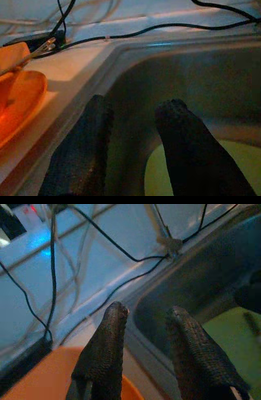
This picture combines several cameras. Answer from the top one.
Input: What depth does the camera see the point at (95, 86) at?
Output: 25.5 cm.
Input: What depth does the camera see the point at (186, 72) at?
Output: 33.2 cm.
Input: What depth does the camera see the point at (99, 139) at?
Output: 7.0 cm.
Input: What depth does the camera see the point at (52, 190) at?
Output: 5.6 cm.
